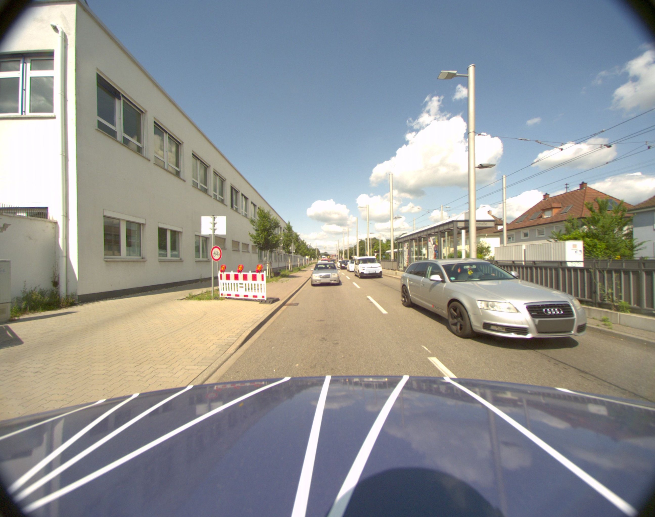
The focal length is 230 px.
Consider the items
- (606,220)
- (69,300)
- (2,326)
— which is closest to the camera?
(2,326)

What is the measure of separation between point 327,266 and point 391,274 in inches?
267

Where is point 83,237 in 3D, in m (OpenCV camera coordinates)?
(-8.21, -0.79, 7.69)

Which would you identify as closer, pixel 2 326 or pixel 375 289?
pixel 2 326

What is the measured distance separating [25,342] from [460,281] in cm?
962

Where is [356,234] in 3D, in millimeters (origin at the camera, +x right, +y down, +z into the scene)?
(5071, -4875, 41634)

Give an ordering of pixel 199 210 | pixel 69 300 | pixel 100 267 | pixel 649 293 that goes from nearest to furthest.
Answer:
pixel 649 293 < pixel 69 300 < pixel 100 267 < pixel 199 210

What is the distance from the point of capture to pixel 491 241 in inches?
1828

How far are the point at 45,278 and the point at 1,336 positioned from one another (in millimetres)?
3284

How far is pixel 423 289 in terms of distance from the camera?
5802 millimetres

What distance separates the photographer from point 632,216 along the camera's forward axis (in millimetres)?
23567

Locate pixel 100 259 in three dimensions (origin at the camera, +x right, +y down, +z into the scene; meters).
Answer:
(-8.19, -0.06, 8.25)

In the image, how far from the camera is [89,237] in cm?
789

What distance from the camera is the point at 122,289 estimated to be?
9153 mm

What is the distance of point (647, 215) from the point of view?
22.5 metres

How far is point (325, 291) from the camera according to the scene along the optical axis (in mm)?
11836

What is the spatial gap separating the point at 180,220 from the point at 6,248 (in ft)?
22.7

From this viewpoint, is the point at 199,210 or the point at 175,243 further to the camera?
the point at 199,210

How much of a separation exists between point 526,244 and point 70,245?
4890cm

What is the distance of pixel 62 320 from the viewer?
611 centimetres

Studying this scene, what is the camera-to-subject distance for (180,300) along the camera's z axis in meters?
9.02

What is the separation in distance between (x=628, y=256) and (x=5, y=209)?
42.5 meters
